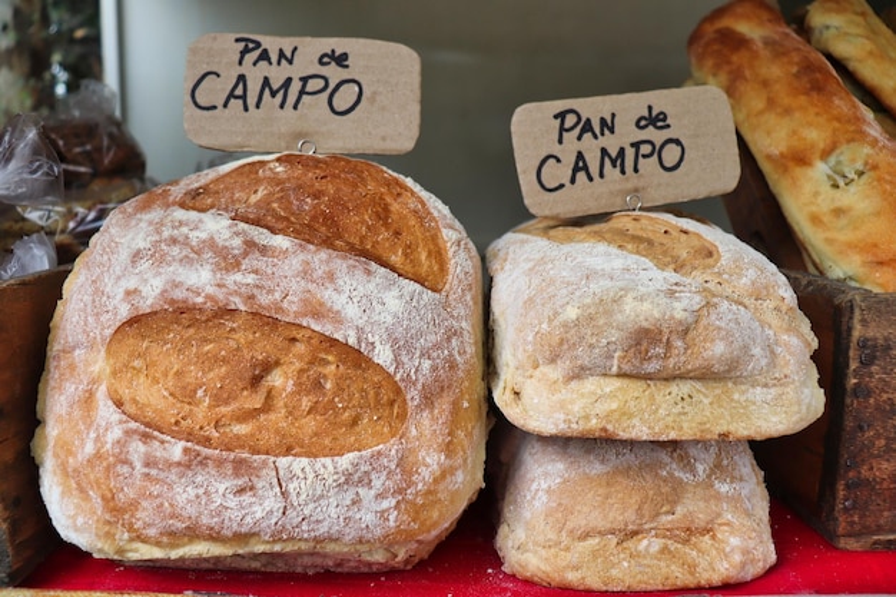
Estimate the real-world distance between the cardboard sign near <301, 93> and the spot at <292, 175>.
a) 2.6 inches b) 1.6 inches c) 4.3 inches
a)
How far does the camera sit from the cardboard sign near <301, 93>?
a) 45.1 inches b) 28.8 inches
b)
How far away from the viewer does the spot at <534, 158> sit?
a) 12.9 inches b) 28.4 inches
b)
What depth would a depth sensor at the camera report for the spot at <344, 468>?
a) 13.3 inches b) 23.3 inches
b)
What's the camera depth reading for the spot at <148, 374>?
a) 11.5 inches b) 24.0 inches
b)
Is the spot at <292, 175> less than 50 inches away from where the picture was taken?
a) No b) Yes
b)
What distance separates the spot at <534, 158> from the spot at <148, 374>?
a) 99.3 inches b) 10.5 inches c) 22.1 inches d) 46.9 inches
b)
